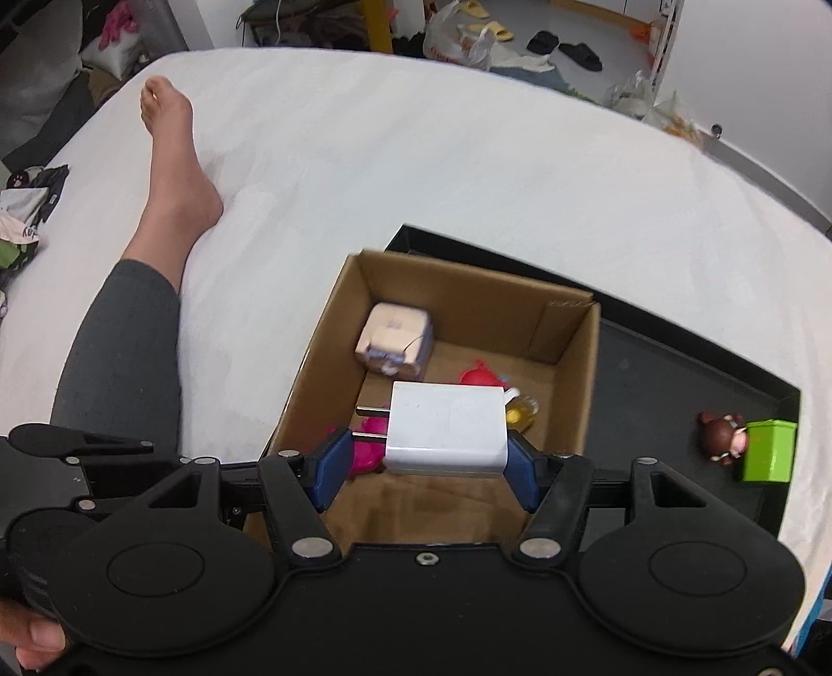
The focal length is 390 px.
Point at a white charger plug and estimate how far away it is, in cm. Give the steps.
Location: (446, 429)
Endpoints: (388, 426), (506, 434)
Apparent size = √((506 - 388)² + (434 - 426)²) = 118 px
Actual size ≈ 4.2 cm
Distance from the camera = focal length × actual size / apparent size = 390 × 4.2 / 118 = 13.9 cm
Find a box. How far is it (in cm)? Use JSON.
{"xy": [576, 375], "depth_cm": 21.7}
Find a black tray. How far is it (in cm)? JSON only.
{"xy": [675, 375], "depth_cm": 28.9}
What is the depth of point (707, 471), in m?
0.254
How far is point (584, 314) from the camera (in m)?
0.224
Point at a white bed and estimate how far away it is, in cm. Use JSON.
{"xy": [416, 156], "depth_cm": 43.1}
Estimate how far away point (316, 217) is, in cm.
40.1
